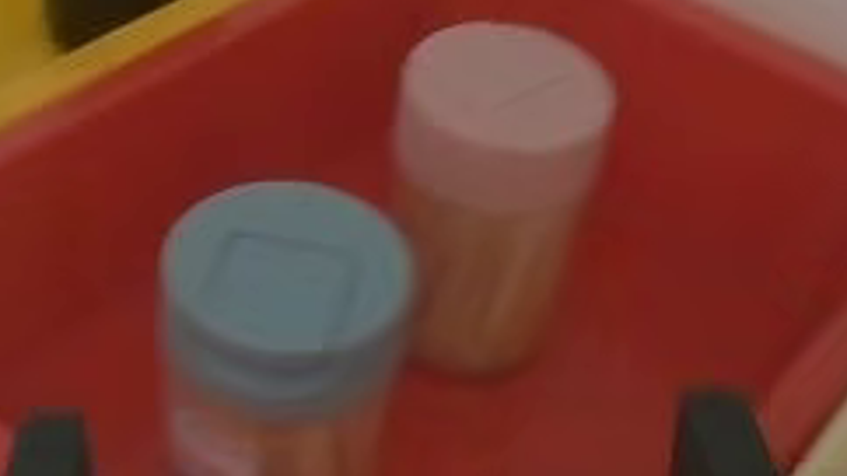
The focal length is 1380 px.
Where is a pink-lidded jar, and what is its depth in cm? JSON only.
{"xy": [505, 103], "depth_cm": 31.7}
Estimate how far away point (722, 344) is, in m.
0.376
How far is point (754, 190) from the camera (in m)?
0.380
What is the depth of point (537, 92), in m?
0.321
